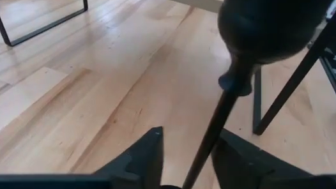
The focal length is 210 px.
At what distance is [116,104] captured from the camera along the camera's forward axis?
0.905 ft

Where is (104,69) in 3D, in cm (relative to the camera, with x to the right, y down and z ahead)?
(-9.9, -4.0, 32.7)

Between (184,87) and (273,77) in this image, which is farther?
(273,77)

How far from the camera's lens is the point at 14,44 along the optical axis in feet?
1.106

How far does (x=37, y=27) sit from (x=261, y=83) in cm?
42.5

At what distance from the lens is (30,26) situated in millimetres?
387

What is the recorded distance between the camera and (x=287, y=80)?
0.389 metres

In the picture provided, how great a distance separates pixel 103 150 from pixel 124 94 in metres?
0.093

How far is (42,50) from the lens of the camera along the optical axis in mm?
338

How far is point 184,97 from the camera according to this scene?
308mm

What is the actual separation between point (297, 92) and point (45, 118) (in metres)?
0.398

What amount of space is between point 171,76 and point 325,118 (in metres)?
0.255

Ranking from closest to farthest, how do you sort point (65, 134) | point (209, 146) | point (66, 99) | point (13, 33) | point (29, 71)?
point (209, 146) < point (65, 134) < point (66, 99) < point (29, 71) < point (13, 33)

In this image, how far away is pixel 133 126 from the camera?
253 millimetres

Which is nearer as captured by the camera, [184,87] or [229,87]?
[229,87]

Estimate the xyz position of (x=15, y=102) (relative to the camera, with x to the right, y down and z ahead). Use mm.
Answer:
(-187, 11, 252)

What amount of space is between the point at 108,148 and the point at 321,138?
29.2 centimetres

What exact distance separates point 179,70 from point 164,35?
12.0 centimetres

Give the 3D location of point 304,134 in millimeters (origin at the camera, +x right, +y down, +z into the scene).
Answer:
(196, 57, 293)

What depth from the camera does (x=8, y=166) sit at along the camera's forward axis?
0.642 feet

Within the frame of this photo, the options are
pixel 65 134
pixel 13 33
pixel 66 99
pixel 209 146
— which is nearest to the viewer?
pixel 209 146

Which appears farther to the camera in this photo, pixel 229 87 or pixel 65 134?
pixel 65 134

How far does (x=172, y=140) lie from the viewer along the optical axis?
24.7cm
